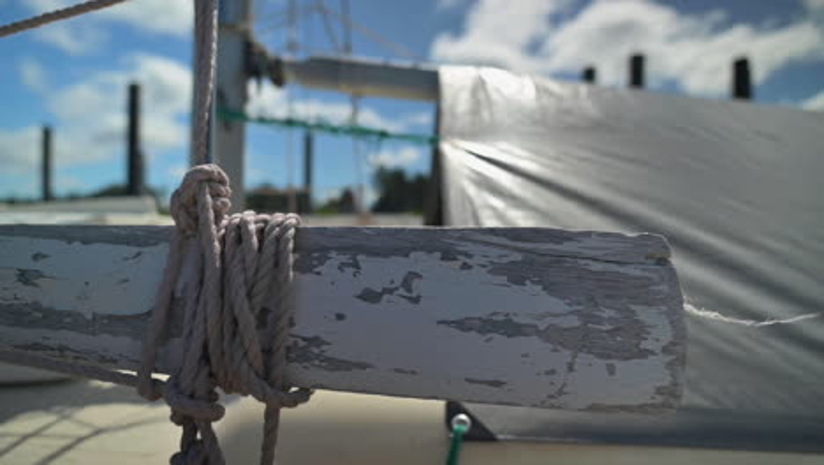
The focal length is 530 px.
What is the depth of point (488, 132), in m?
0.754
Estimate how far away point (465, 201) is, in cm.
63.5
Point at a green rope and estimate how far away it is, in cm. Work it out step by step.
Location: (328, 127)
Opposite edges: (217, 113), (437, 141)
Apparent span = √((437 - 217)² + (141 - 113)²) = 222 px
Actual span ≈ 49.7 cm
Depth = focal length · actual span / apparent span = 530 · 49.7 / 222 = 118.7 cm
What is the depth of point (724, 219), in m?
0.651
